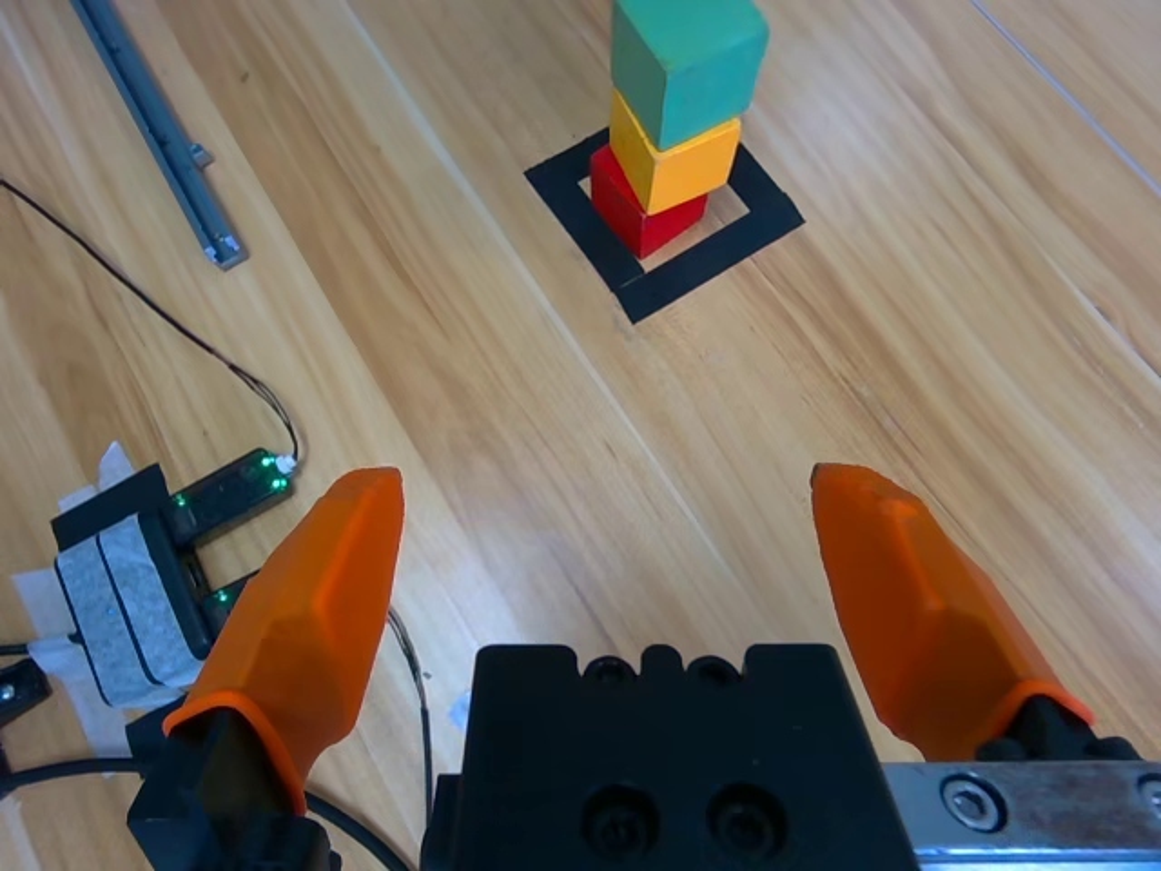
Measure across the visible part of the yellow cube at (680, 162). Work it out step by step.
Physical size ≈ 5.1 cm
Edges: (611, 146), (728, 174)
Size in the image = √((728 - 611)² + (174 - 146)²) = 120 px
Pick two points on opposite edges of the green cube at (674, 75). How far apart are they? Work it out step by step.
Physical size ≈ 5.3 cm
Edges: (614, 75), (757, 75)
Size in the image = 757 - 614 = 143 px
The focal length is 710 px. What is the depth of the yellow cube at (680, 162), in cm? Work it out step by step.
Depth = focal length · physical size / size in the image = 710 · 5.1 / 120 = 30.2 cm
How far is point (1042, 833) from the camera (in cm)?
7.1
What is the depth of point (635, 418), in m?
0.333
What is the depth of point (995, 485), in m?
0.318
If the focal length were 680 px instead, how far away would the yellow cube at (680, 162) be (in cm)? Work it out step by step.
Depth = focal length · physical size / size in the image = 680 · 5.1 / 120 = 28.9 cm
